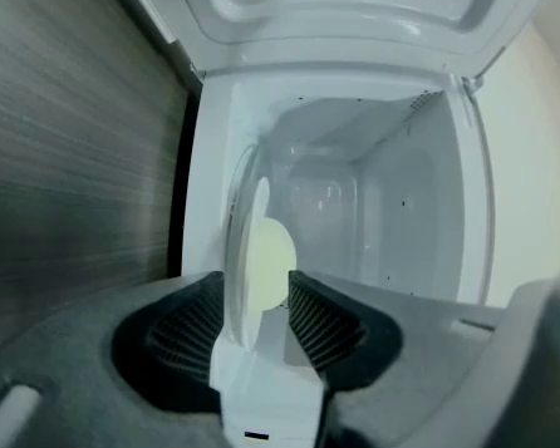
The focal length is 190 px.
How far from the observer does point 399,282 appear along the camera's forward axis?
23.7 cm

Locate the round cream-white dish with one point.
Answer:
(268, 254)

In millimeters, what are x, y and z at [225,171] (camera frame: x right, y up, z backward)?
(-38, 36, -124)

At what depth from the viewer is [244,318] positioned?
0.420 ft

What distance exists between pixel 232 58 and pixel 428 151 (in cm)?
19.2

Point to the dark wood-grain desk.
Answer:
[9,153]

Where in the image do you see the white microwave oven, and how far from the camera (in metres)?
(373, 191), 0.317 metres

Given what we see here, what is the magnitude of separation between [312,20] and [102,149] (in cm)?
14.0

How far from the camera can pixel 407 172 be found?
20.0cm

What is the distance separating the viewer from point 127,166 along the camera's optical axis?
0.279 feet

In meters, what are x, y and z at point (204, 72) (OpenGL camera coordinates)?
(-0.059, 0.119, -0.111)

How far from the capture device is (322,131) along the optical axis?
0.844 ft

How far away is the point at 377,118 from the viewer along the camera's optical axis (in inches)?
7.30

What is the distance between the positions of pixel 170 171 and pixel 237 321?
4.71 inches

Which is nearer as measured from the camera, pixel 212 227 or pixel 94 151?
pixel 94 151

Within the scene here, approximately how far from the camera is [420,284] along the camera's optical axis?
19.1cm

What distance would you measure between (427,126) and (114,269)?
0.868 feet

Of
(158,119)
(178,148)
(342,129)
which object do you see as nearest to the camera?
(158,119)

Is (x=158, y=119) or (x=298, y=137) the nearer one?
(x=158, y=119)

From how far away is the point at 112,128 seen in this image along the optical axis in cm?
6.9
